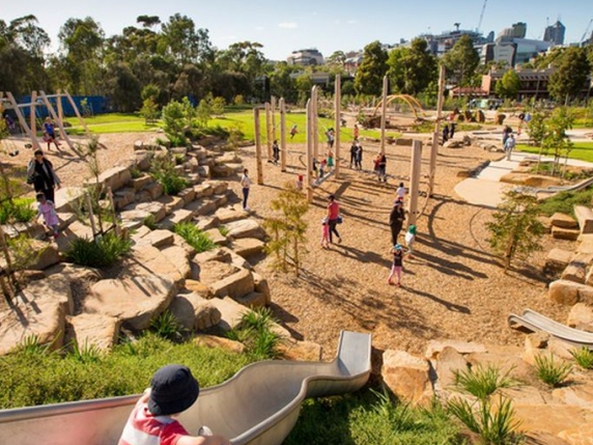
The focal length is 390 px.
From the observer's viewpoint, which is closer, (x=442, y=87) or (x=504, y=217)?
(x=504, y=217)

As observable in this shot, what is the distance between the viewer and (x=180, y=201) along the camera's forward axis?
12.2m

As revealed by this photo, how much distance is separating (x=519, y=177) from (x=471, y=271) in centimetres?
892

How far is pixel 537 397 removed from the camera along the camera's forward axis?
4247 millimetres

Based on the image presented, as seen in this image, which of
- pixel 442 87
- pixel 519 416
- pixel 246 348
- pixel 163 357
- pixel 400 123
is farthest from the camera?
pixel 400 123

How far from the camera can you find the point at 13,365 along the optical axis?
12.0 ft

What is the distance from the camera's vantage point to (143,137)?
61.7 feet

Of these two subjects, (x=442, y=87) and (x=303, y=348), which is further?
(x=442, y=87)

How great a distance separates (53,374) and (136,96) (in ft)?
135

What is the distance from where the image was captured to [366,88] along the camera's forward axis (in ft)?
171

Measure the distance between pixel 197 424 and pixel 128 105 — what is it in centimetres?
4226

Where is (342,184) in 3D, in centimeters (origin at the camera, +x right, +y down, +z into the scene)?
(197, -164, 1624)

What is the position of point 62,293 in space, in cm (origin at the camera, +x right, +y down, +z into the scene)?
(-333, 100, 568)

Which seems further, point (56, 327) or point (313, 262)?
point (313, 262)

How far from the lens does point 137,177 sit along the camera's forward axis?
40.8 ft

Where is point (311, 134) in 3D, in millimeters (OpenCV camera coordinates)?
(530, -3038, 13149)

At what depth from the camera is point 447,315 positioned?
7451mm

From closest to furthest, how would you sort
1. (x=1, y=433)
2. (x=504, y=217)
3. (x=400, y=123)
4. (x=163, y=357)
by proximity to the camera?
(x=1, y=433), (x=163, y=357), (x=504, y=217), (x=400, y=123)

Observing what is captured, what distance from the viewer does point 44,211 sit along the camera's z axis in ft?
24.0

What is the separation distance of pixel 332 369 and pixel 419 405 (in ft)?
3.49

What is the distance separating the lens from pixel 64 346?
15.3ft

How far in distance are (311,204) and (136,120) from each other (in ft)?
72.3

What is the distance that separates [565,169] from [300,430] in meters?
17.1
